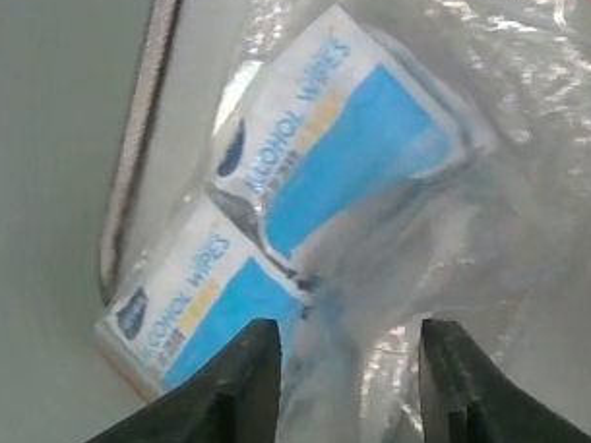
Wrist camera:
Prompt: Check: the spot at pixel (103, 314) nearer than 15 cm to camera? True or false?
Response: False

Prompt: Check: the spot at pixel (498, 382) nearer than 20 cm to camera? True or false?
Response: True

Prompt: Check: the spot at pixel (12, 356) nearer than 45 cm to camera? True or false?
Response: True

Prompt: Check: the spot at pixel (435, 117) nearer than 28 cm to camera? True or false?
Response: True

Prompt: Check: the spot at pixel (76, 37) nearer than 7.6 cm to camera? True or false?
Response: False

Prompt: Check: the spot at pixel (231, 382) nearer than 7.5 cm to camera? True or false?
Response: False

